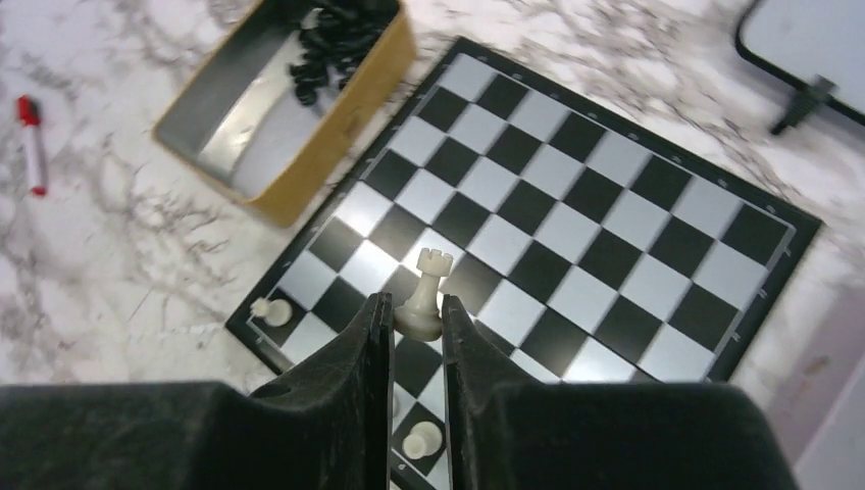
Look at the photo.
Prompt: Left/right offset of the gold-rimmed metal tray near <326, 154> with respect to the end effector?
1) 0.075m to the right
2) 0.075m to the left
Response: 2)

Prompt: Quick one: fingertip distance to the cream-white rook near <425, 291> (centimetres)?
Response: 1.3cm.

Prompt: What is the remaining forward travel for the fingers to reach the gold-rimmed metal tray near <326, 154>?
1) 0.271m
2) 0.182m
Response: 2)

